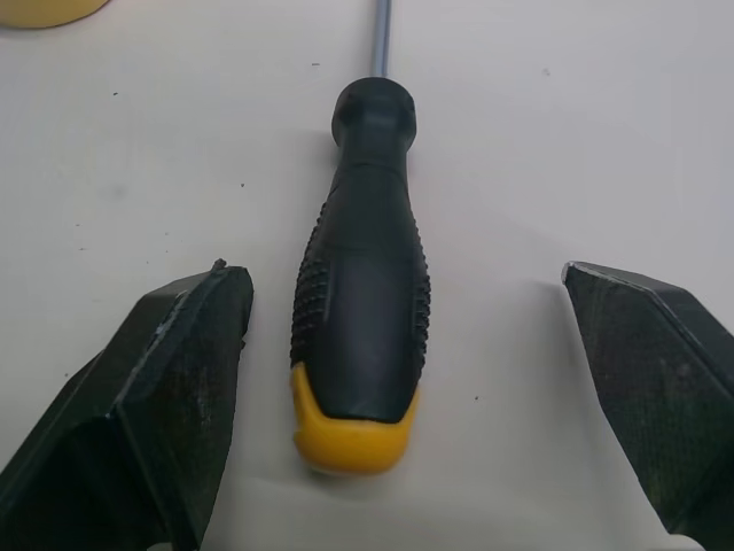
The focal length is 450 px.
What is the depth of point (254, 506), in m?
0.082
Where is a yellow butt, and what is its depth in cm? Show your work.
Position in the image: (354, 445)
Edges: (296, 413), (408, 440)
Size in pixels = √((408 − 296)² + (440 − 413)²) = 115 px
Real size ≈ 1.9 cm
Depth = focal length × real size / size in pixels = 450 × 1.9 / 115 = 7.4 cm
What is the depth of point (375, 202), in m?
0.089
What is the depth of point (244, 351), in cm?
9.4
